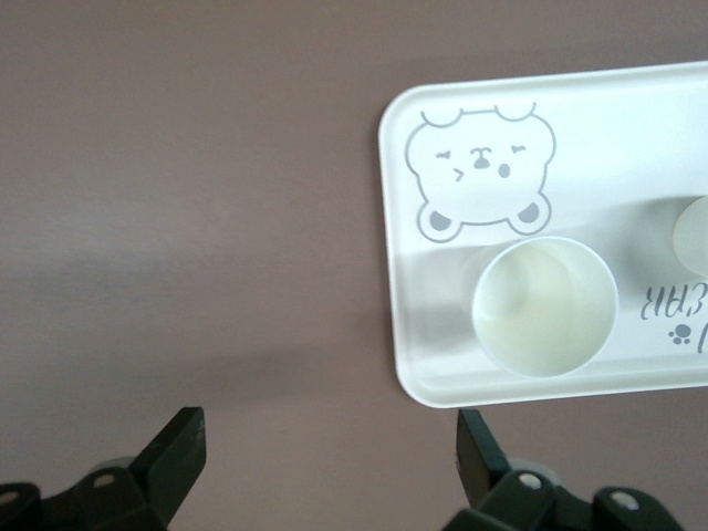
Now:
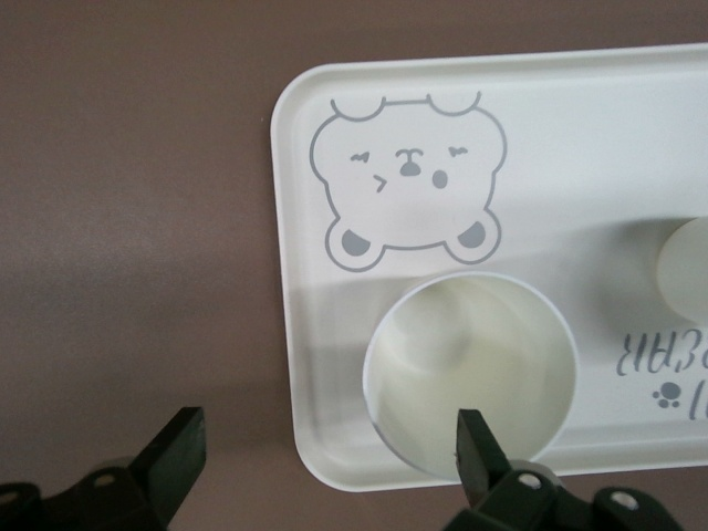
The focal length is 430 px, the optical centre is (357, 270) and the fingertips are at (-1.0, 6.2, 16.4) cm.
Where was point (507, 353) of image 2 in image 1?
[559, 302]
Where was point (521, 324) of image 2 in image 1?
[573, 276]
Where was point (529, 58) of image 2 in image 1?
[574, 76]
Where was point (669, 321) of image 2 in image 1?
[683, 276]
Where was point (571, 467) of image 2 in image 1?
[604, 388]
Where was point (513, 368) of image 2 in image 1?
[565, 314]
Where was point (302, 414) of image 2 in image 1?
[401, 351]
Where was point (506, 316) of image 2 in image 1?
[559, 272]
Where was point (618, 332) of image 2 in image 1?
[642, 286]
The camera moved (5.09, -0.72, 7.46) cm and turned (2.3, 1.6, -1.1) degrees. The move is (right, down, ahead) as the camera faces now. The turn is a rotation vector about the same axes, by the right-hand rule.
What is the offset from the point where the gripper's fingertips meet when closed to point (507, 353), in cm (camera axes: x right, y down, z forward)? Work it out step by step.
In image 1: (559, 302)
Lens distortion: small
With the camera's turn undone = (559, 302) rotated by (-2.3, -1.6, 1.1) degrees = (544, 323)
Parallax in x = 544 − 507 = 37 px
Pixels from centre = 544 − 357 = 187 px
Depth = (focal length × move right − pixels from centre × move ahead) / parallax = (430 × 5.09 − 187 × 7.46) / 37 = (2188.7 − 1395.02) / 37 = 793.68 / 37 = 21.5 cm
Right of the camera = (x − centre x) × depth / focal length = (507 − 357) × 21.5 / 430 = 7.5 cm
Down from the camera = (y − centre y) × depth / focal length = (353 − 270) × 21.5 / 430 = 4.2 cm
From the fingertips = (right, down, depth) − fingertips = (7.5, 4.2, 21.5) − (-1.0, 6.2, 16.4) = (8.5, -2.0, 5.1) cm
Between the fingers? no
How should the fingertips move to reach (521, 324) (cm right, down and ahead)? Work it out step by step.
In image 1: (573, 276)
Lens distortion: small
With the camera's turn undone = (573, 276) rotated by (-2.3, -1.6, 1.1) degrees = (558, 297)
Parallax in x = 558 − 521 = 37 px
Pixels from centre = 558 − 357 = 201 px
Depth = (focal length × move right − pixels from centre × move ahead) / parallax = (430 × 5.09 − 201 × 7.46) / 37 = (2188.7 − 1499.46) / 37 = 689.24 / 37 = 18.6 cm
Right of the camera = (x − centre x) × depth / focal length = (521 − 357) × 18.6 / 430 = 7.1 cm
Down from the camera = (y − centre y) × depth / focal length = (324 − 270) × 18.6 / 430 = 2.3 cm
From the fingertips = (right, down, depth) − fingertips = (7.1, 2.3, 18.6) − (-1.0, 6.2, 16.4) = (8.1, -3.9, 2.2) cm
Between the fingers? no
